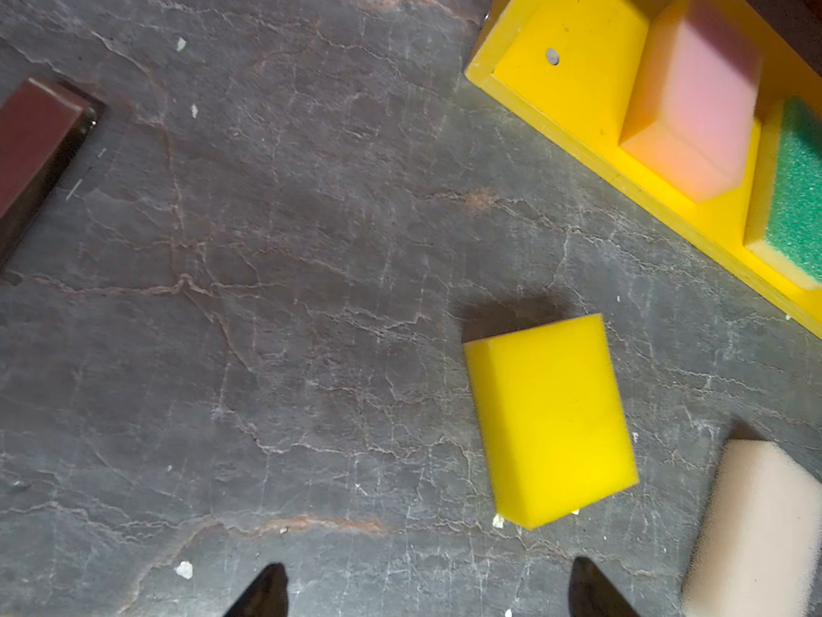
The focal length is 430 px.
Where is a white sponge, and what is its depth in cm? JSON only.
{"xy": [763, 528], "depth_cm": 25.9}
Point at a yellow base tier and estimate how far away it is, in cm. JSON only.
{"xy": [576, 6], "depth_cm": 26.9}
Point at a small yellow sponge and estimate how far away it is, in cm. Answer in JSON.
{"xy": [554, 432], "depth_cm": 20.8}
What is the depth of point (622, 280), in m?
0.275
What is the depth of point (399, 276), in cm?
22.0
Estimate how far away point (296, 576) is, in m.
0.187
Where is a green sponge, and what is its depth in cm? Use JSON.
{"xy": [793, 232], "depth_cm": 29.3}
